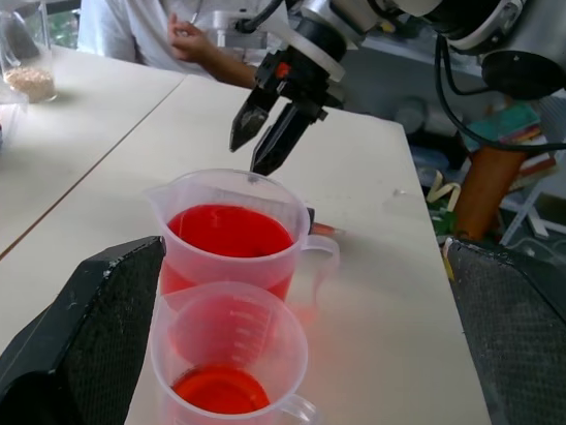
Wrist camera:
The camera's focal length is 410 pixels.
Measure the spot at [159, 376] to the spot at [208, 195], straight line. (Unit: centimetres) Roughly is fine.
Close to 14 centimetres.
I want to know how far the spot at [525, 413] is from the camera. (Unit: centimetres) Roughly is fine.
It's 7 centimetres away.
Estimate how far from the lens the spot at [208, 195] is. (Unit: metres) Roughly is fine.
Roughly 0.28 metres.
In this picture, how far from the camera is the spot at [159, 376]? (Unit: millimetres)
Roughly 179 millimetres from the viewpoint.
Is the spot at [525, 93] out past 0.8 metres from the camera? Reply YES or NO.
NO
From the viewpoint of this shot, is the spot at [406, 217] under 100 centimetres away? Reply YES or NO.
YES
